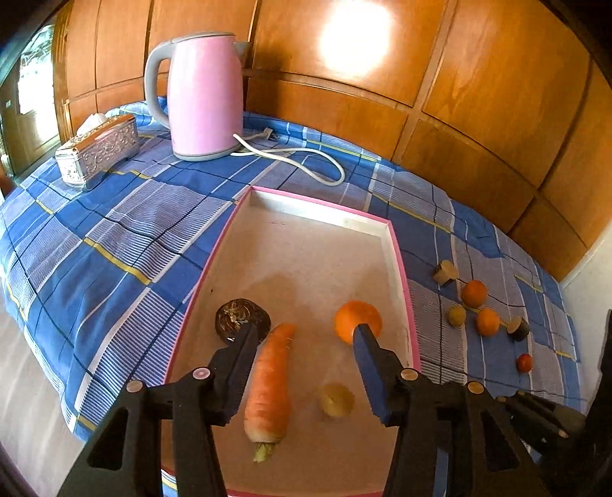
Of the spot at column 424, row 182 and the spot at column 137, row 312, which is a longer way from the camera?
Options: the spot at column 424, row 182 | the spot at column 137, row 312
the spot at column 424, row 182

Give me the range from the camera to the spot at column 297, row 341.
Options: 194 millimetres | 94 millimetres | 401 millimetres | 826 millimetres
194 millimetres

How far away does the spot at column 127, row 190 sit from the point where this was shot?
Options: 172 millimetres | 488 millimetres | 823 millimetres | 290 millimetres
290 millimetres

Find the depth of the spot at column 406, row 77.
Options: 937 millimetres | 323 millimetres | 550 millimetres
323 millimetres

What's the depth to the spot at column 471, row 171?
Options: 730 millimetres | 405 millimetres
405 millimetres

If I'm looking through this camera, how far away is the spot at column 319, row 277?
Options: 645 millimetres | 396 millimetres | 244 millimetres
244 millimetres

How far apart, point to point, are the spot at column 297, row 341 and the spot at column 319, row 277?
Options: 325 millimetres | 123 millimetres | 75 millimetres | 200 millimetres
75 millimetres

